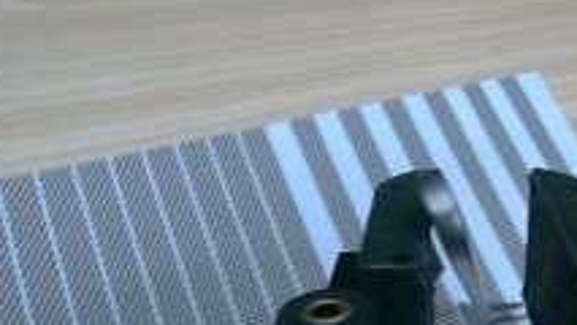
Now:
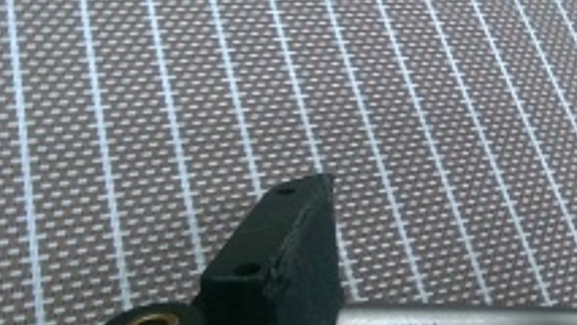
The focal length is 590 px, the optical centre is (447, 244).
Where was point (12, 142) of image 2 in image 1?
out of view
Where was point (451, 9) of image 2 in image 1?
[166, 176]
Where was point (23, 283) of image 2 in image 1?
out of view
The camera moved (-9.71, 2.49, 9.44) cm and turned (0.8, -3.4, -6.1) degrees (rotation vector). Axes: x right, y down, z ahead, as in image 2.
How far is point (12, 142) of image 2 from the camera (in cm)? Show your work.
Match in image 1: out of view, so can't triangulate
Depth ≈ 10.8 cm
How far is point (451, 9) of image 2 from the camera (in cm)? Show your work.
Match in image 1: (166, 176)
Lens distortion: small
Without the rotation = (166, 176) rotated by (-0.8, 3.4, 6.1) degrees = (216, 159)
Shift in x = 216 - 451 = -235 px
Pixels from centre = 216 - 447 = -231 px
Depth = (focal length * move right - pixels from centre * move ahead) / shift = (590 * (-9.71) - (-231) * 9.44) / (-235) = (-5728.9 - (-2180.64)) / (-235) = -3548.26 / (-235) = 15.1 cm
